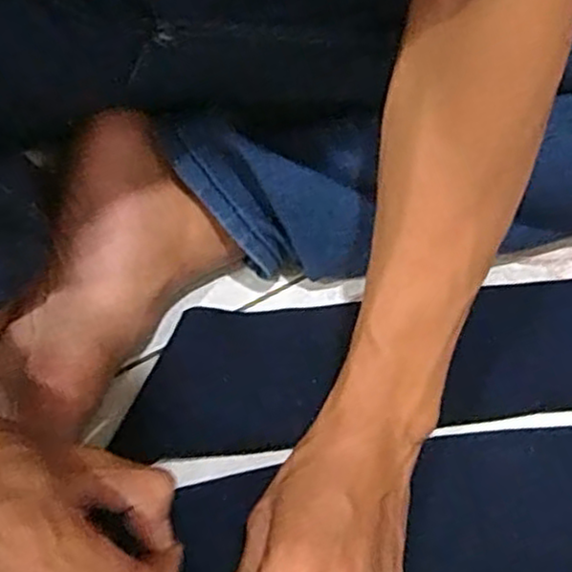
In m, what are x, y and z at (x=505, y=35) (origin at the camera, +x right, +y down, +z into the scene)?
(0.091, -0.103, 0.294)

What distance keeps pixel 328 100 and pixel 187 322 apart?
0.153 metres

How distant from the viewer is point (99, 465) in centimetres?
29.9

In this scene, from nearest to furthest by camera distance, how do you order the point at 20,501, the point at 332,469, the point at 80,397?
1. the point at 20,501
2. the point at 332,469
3. the point at 80,397

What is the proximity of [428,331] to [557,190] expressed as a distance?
0.475 feet

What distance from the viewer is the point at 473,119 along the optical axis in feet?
1.015

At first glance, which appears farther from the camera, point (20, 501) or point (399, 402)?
point (399, 402)

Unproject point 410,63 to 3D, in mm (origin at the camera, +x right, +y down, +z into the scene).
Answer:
(57, -101, 325)

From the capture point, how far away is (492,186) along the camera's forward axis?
321mm

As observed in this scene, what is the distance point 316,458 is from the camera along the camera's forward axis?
34.4cm

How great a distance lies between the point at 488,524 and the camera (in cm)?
38.1

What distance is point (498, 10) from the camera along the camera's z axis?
0.955 feet

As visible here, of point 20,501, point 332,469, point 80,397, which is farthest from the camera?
point 80,397

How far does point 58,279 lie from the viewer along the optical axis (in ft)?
1.326

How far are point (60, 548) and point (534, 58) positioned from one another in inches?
10.58

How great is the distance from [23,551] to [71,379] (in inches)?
4.66

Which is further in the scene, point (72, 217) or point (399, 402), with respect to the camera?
point (72, 217)

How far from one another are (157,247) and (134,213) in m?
0.022

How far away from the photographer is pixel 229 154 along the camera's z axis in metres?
0.406

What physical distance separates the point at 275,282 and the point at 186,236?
0.068 metres

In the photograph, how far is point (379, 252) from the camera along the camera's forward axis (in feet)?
1.128

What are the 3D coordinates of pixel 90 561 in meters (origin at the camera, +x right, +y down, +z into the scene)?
(-0.071, 0.101, 0.261)
